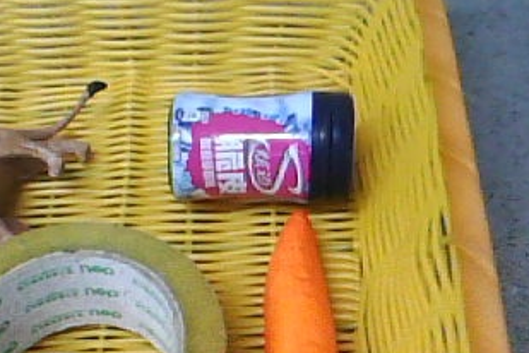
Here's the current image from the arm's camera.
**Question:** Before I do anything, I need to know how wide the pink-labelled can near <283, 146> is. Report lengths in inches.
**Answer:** 1.7 inches

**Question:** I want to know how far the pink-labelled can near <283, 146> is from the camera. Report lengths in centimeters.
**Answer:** 35.1 centimeters

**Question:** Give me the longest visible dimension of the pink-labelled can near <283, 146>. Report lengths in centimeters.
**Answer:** 7.6 centimeters

